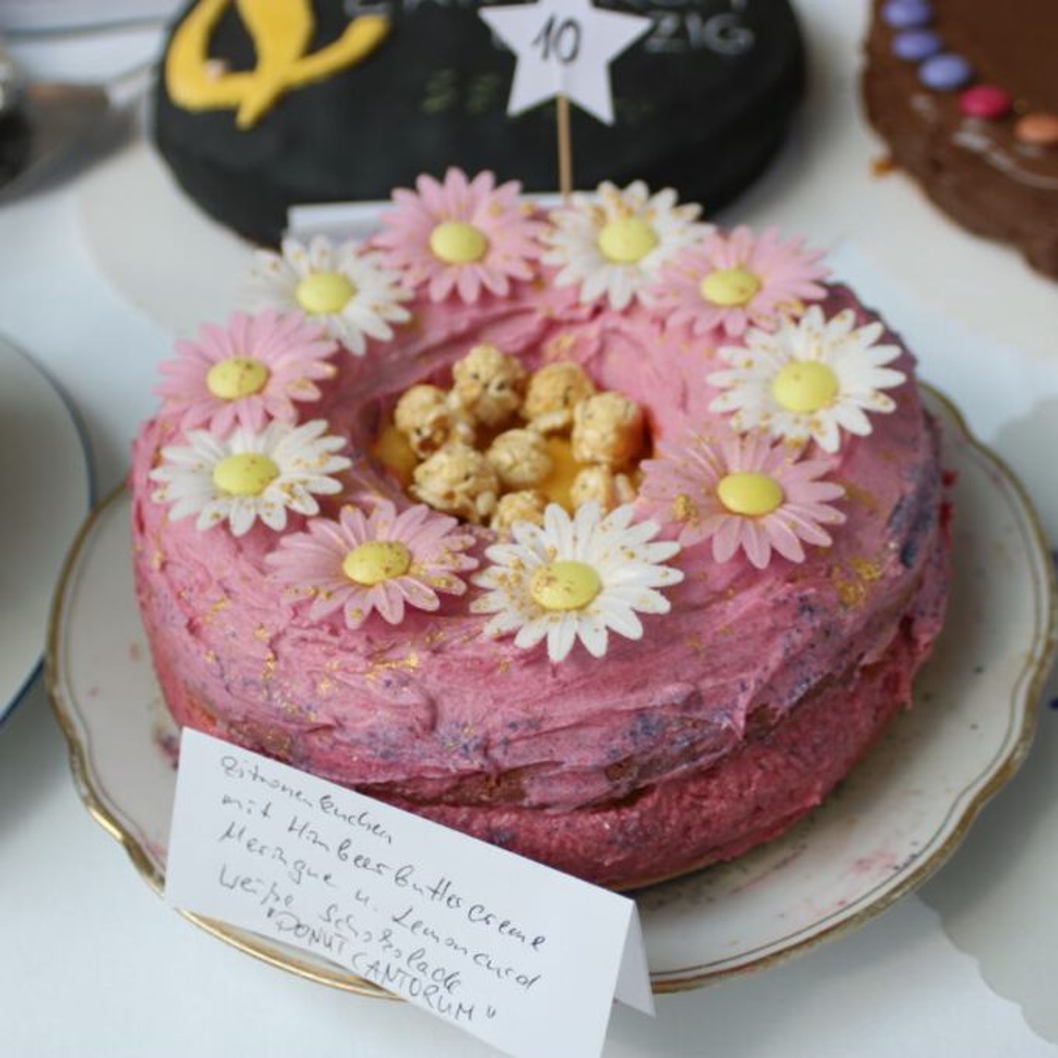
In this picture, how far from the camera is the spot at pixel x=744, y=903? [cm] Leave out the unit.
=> 70.0
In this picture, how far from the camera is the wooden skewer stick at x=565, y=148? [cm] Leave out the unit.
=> 81.2
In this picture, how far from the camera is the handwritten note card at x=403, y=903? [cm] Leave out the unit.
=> 65.3
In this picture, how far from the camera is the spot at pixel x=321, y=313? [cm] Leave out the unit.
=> 77.7
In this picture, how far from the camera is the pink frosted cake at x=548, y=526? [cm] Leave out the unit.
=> 68.7
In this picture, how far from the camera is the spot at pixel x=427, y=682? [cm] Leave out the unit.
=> 66.6
